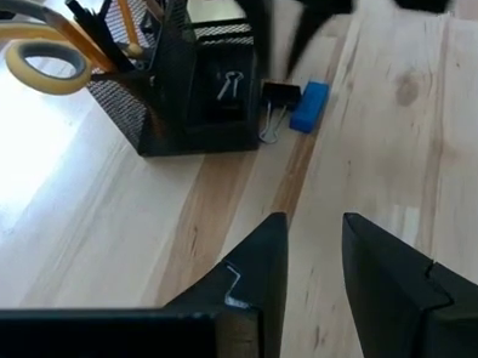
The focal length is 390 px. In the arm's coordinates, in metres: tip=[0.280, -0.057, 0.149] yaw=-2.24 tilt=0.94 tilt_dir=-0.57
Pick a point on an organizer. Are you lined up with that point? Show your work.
Organizer: at (194, 124)
Where the gripper would land if lowered vertically: (336, 338)
Error right in the picture: about -0.103 m
Error up in the picture: about 0.159 m
Picture right, in the arm's axes = (cos(yaw), sin(yaw)) = (cos(-2.24), sin(-2.24)) = (-0.620, -0.784)
Picture up, in the arm's axes = (-sin(yaw), cos(yaw)) = (0.784, -0.620)
Move = error right * picture right + error up * picture up = -0.103 * (-0.620, -0.784) + 0.159 * (0.784, -0.620) = (0.189, -0.018) m
New position = tip + move = (0.280, -0.057) + (0.189, -0.018) = (0.469, -0.075) m
Length of the move = sqrt(0.189^2 + (-0.018)^2) = 0.190 m
Lined up (within 0.02 m)? 0.190 >= 0.02, so no
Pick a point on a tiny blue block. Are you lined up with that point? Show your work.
Tiny blue block: at (308, 112)
Where the gripper would land if lowered vertically: (336, 338)
Error right in the picture: about -0.011 m
Error up in the picture: about 0.177 m
Picture right, in the arm's axes = (cos(yaw), sin(yaw)) = (cos(-2.24), sin(-2.24)) = (-0.620, -0.784)
Picture up, in the arm's axes = (-sin(yaw), cos(yaw)) = (0.784, -0.620)
Move = error right * picture right + error up * picture up = -0.011 * (-0.620, -0.784) + 0.177 * (0.784, -0.620) = (0.146, -0.101) m
New position = tip + move = (0.280, -0.057) + (0.146, -0.101) = (0.426, -0.158) m
Length of the move = sqrt(0.146^2 + (-0.101)^2) = 0.178 m
Lined up (within 0.02 m)? 0.178 >= 0.02, so no
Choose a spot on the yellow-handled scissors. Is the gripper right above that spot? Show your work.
Yellow-handled scissors: at (52, 39)
Where the gripper would land if lowered vertically: (336, 338)
Error right in the picture: about -0.149 m
Error up in the picture: about 0.138 m
Picture right, in the arm's axes = (cos(yaw), sin(yaw)) = (cos(-2.24), sin(-2.24)) = (-0.620, -0.784)
Picture up, in the arm's axes = (-sin(yaw), cos(yaw)) = (0.784, -0.620)
Move = error right * picture right + error up * picture up = -0.149 * (-0.620, -0.784) + 0.138 * (0.784, -0.620) = (0.201, 0.031) m
New position = tip + move = (0.280, -0.057) + (0.201, 0.031) = (0.481, -0.026) m
Length of the move = sqrt(0.201^2 + 0.031^2) = 0.203 m
Lined up (within 0.02 m)? 0.203 >= 0.02, so no
